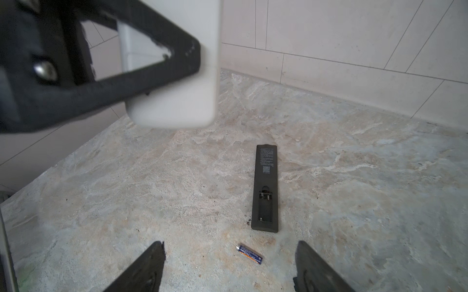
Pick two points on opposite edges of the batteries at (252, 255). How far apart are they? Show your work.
Actual size ≈ 4.2 cm
Endpoints: (237, 246), (261, 261)
Apparent size = √((261 − 237)² + (261 − 246)²) = 28 px
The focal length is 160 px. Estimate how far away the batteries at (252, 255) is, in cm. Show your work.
Distance = focal length × actual size ÷ apparent size = 160 × 4.2 ÷ 28 = 24.0 cm
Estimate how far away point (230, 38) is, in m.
0.561
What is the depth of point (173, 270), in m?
0.267
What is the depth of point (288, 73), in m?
0.511
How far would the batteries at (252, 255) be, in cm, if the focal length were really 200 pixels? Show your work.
Distance = focal length × actual size ÷ apparent size = 200 × 4.2 ÷ 28 = 30.0 cm
